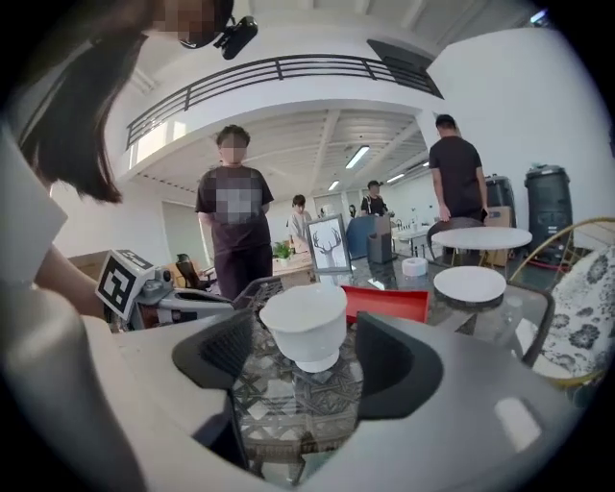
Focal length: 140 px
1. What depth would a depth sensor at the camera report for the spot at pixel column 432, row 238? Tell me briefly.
Estimated at 0.58 meters.
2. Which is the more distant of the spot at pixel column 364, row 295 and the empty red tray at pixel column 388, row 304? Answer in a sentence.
It's the spot at pixel column 364, row 295.
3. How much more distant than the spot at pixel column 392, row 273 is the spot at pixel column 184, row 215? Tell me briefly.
by 3.01 meters
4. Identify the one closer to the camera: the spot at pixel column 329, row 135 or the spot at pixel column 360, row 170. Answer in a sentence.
Pretty sure it's the spot at pixel column 329, row 135.
